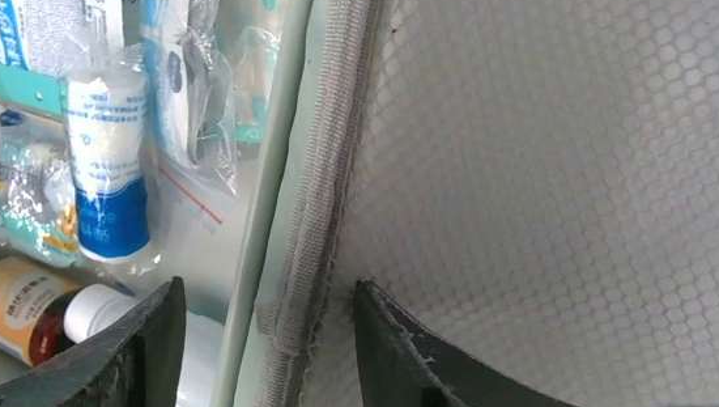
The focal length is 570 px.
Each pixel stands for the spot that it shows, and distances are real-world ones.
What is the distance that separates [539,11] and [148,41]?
0.145 metres

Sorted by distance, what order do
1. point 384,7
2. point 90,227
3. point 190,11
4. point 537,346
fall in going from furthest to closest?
point 90,227
point 190,11
point 537,346
point 384,7

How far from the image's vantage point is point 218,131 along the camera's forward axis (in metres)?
0.216

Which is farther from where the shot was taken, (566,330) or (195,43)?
(195,43)

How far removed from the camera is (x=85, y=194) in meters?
0.221

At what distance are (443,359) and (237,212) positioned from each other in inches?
6.49

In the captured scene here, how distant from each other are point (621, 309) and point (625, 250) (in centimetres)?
1.4

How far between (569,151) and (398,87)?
0.040 metres

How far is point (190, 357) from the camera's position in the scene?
0.208 meters

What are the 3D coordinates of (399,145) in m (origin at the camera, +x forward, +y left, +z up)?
(0.127, -0.008, 0.013)

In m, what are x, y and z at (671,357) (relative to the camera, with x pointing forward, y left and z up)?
(0.140, -0.071, -0.036)

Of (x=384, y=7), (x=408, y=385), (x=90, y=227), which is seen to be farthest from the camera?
(x=90, y=227)

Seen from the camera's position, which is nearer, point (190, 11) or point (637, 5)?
point (637, 5)

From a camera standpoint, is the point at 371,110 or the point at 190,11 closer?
the point at 371,110

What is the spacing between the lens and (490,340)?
5.54 inches

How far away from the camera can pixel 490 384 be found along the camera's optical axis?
0.085 meters

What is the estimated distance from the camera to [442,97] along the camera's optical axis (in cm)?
12.6

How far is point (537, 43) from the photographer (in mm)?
126

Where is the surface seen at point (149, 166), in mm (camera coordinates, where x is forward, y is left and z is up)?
(231, 89, 16)

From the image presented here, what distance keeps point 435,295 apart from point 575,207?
1.44 inches

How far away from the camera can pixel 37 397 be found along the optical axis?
0.227 ft

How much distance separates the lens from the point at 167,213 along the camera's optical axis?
25.1 centimetres

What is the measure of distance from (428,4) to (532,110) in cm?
3.2
